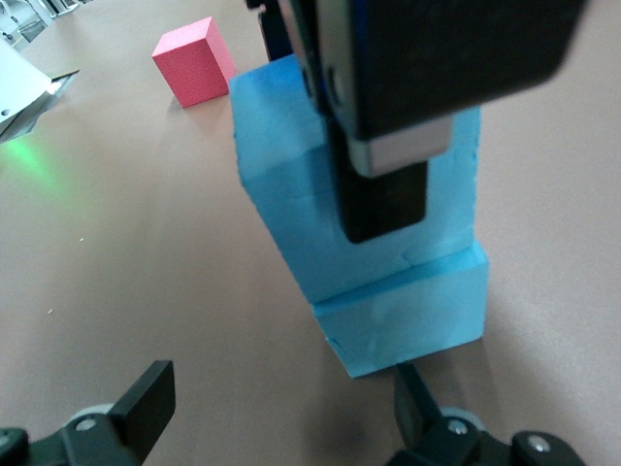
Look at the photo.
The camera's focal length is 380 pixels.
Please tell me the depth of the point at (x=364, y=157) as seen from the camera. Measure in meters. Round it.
0.07 meters or so.
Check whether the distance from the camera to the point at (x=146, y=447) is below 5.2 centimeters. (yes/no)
No
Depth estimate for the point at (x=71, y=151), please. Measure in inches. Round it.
I'd estimate 16 inches.
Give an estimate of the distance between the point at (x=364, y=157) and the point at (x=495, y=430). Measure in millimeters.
Best guess: 135 millimeters.
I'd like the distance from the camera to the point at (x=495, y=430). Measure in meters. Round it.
It's 0.15 meters away.
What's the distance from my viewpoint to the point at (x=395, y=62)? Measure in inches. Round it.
Looks like 2 inches.
